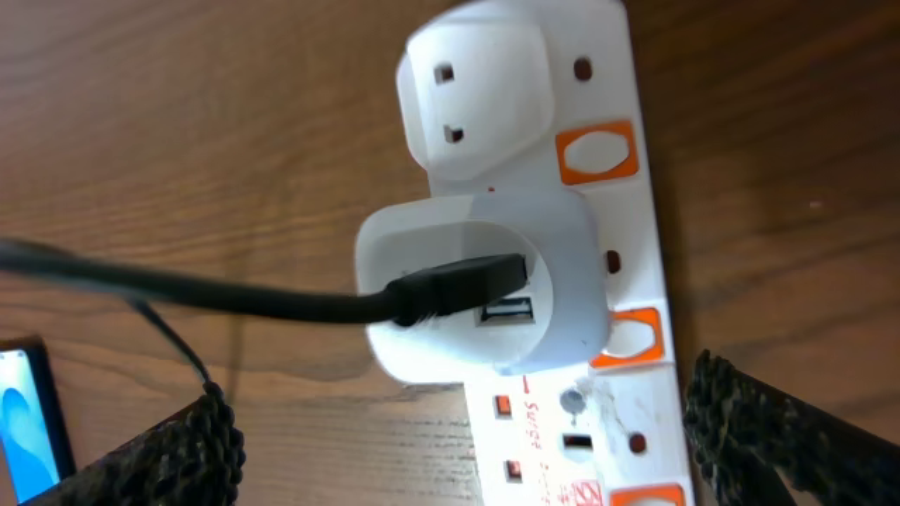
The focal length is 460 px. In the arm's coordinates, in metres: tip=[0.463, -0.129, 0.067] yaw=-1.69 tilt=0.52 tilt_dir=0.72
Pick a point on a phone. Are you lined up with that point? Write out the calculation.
Phone: pixel (38, 461)
Spot straight below the gripper: (479, 381)
Gap right in the picture: about -0.341 m
Gap up in the picture: about -0.133 m
Picture right, in the arm's axes = (cos(yaw), sin(yaw)) = (cos(-1.69), sin(-1.69)) = (-0.119, -0.993)
Picture up, in the arm's axes = (-sin(yaw), cos(yaw)) = (0.993, -0.119)
Move = gap right * picture right + gap up * picture up = -0.341 * (-0.119, -0.993) + (-0.133) * (0.993, -0.119) = (-0.091, 0.354) m
New position = tip + move = (0.463, -0.129) + (-0.091, 0.354) = (0.372, 0.225) m
Distance to move = sqrt((-0.091)^2 + 0.354^2) = 0.366 m
Lined up (within 0.02 m)? 0.366 >= 0.02, so no
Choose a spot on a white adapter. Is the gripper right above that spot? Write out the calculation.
White adapter: pixel (532, 332)
Spot straight below the gripper: (479, 381)
Gap right in the picture: about 0.013 m
Gap up in the picture: about 0.015 m
Picture right, in the arm's axes = (cos(yaw), sin(yaw)) = (cos(-1.69), sin(-1.69)) = (-0.119, -0.993)
Picture up, in the arm's axes = (-sin(yaw), cos(yaw)) = (0.993, -0.119)
Move = gap right * picture right + gap up * picture up = 0.013 * (-0.119, -0.993) + 0.015 * (0.993, -0.119) = (0.013, -0.015) m
New position = tip + move = (0.463, -0.129) + (0.013, -0.015) = (0.476, -0.144) m
Distance to move = sqrt(0.013^2 + (-0.015)^2) = 0.01985 m
Lined up (within 0.02 m)? 0.01985 < 0.02, so yes
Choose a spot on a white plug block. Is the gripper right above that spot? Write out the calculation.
White plug block: pixel (473, 75)
Spot straight below the gripper: (479, 381)
Gap right in the picture: about -0.012 m
Gap up in the picture: about 0.082 m
Picture right, in the arm's axes = (cos(yaw), sin(yaw)) = (cos(-1.69), sin(-1.69)) = (-0.119, -0.993)
Picture up, in the arm's axes = (-sin(yaw), cos(yaw)) = (0.993, -0.119)
Move = gap right * picture right + gap up * picture up = -0.012 * (-0.119, -0.993) + 0.082 * (0.993, -0.119) = (0.083, 0.002) m
New position = tip + move = (0.463, -0.129) + (0.083, 0.002) = (0.546, -0.127) m
Distance to move = sqrt(0.083^2 + 0.002^2) = 0.083 m
Lined up (within 0.02 m)? 0.083 >= 0.02, so no
